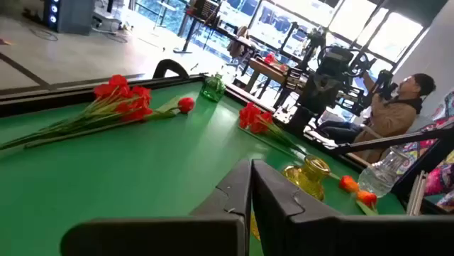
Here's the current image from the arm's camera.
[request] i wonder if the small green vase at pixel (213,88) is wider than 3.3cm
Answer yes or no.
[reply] yes
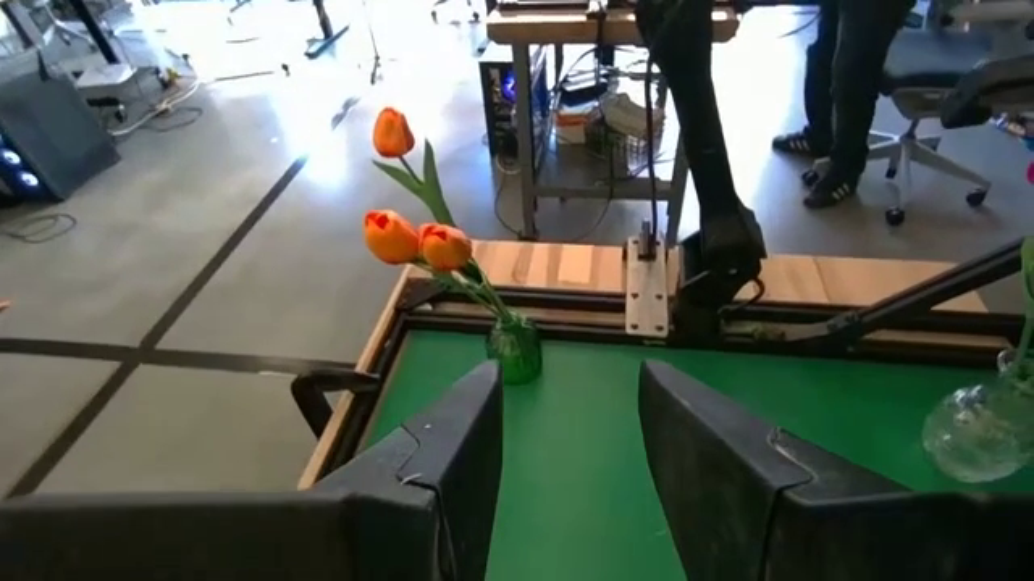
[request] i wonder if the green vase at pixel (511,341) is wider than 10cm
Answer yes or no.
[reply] no
